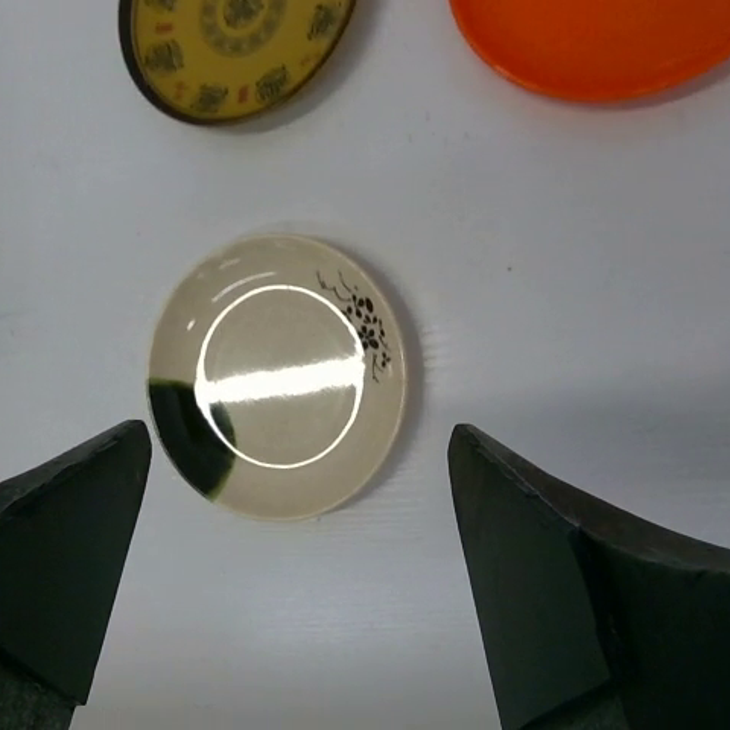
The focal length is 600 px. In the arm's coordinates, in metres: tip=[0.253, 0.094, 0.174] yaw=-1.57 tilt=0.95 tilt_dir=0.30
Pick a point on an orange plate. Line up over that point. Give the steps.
Orange plate: at (568, 49)
Going straight down, the gripper lands at: (433, 403)
Gap right in the picture ≈ 0.064 m
Gap up in the picture ≈ 0.166 m
Picture right, in the arm's axes = (cos(yaw), sin(yaw)) = (cos(-1.57), sin(-1.57)) = (0.001, -1.000)
Picture up, in the arm's axes = (-sin(yaw), cos(yaw)) = (1.000, 0.001)
Move = gap right · picture right + gap up · picture up = 0.064 · (0.001, -1.000) + 0.166 · (1.000, 0.001) = (0.166, -0.064) m
New position = tip + move = (0.253, 0.094) + (0.166, -0.064) = (0.419, 0.030) m
Distance to move = √(0.166² + (-0.064)²) = 0.178 m
Lined up before the move (within 0.02 m)? 0.178 ≥ 0.02, so no
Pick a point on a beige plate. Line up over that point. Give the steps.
Beige plate: at (277, 384)
Going straight down, the gripper lands at: (433, 403)
Gap right in the picture ≈ -0.085 m
Gap up in the picture ≈ 0.009 m
Picture right, in the arm's axes = (cos(yaw), sin(yaw)) = (cos(-1.57), sin(-1.57)) = (0.001, -1.000)
Picture up, in the arm's axes = (-sin(yaw), cos(yaw)) = (1.000, 0.001)
Move = gap right · picture right + gap up · picture up = -0.085 · (0.001, -1.000) + 0.009 · (1.000, 0.001) = (0.009, 0.085) m
New position = tip + move = (0.253, 0.094) + (0.009, 0.085) = (0.262, 0.179) m
Distance to move = √(0.009² + 0.085²) = 0.085 m
Lined up before the move (within 0.02 m)? 0.085 ≥ 0.02, so no
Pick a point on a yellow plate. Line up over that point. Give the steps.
Yellow plate: at (216, 61)
Going straight down, the gripper lands at: (433, 403)
Gap right in the picture ≈ -0.123 m
Gap up in the picture ≈ 0.195 m
Picture right, in the arm's axes = (cos(yaw), sin(yaw)) = (cos(-1.57), sin(-1.57)) = (0.001, -1.000)
Picture up, in the arm's axes = (-sin(yaw), cos(yaw)) = (1.000, 0.001)
Move = gap right · picture right + gap up · picture up = -0.123 · (0.001, -1.000) + 0.195 · (1.000, 0.001) = (0.195, 0.123) m
New position = tip + move = (0.253, 0.094) + (0.195, 0.123) = (0.448, 0.217) m
Distance to move = √(0.195² + 0.123²) = 0.231 m
Lined up before the move (within 0.02 m)? 0.231 ≥ 0.02, so no
